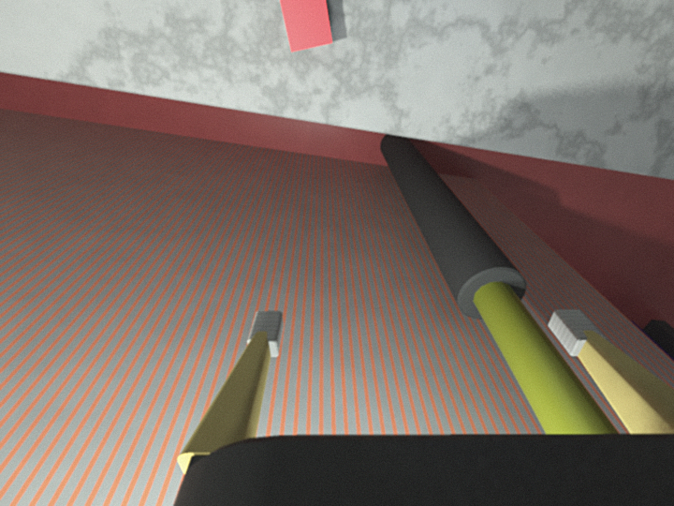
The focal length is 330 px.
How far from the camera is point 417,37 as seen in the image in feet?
0.958

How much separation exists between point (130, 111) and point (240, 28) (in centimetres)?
87.5

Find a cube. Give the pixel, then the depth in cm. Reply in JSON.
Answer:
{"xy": [306, 23], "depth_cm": 25.6}

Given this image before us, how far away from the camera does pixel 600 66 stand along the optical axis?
31.0cm

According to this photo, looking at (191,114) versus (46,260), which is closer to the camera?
(46,260)

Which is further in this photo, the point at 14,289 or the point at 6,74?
the point at 6,74

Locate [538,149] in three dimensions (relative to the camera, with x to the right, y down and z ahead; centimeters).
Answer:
(21.4, -11.0, 35.1)

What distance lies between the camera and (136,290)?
0.434m

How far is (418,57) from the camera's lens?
30.1 centimetres

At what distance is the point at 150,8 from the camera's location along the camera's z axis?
27.4 centimetres

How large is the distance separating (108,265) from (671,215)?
1730 mm

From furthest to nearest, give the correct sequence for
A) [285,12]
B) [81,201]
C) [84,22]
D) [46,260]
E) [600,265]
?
[600,265]
[81,201]
[46,260]
[84,22]
[285,12]

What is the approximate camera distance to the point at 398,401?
359 mm

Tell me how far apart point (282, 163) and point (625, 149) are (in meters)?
0.755

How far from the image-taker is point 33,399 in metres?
0.301

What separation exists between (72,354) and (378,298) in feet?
1.230

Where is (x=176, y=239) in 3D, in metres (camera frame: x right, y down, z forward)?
(-0.265, -0.022, 0.545)

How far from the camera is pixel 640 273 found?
135.8cm
